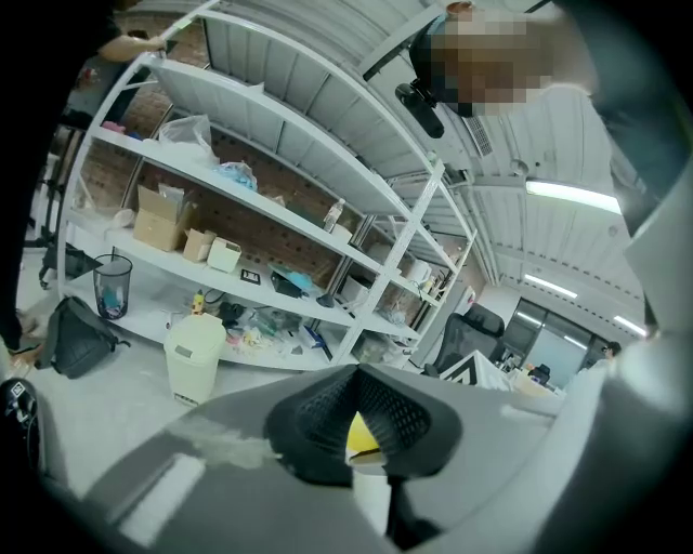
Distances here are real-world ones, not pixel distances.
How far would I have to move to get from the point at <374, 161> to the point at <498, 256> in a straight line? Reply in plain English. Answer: Looks like 12 feet.
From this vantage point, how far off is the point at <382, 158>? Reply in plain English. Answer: Its depth is about 4 feet.
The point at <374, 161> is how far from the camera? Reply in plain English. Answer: It's about 4 feet away.
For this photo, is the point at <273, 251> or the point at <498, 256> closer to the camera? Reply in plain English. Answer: The point at <273, 251>.
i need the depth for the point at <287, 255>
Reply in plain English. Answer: Looks like 4 feet.
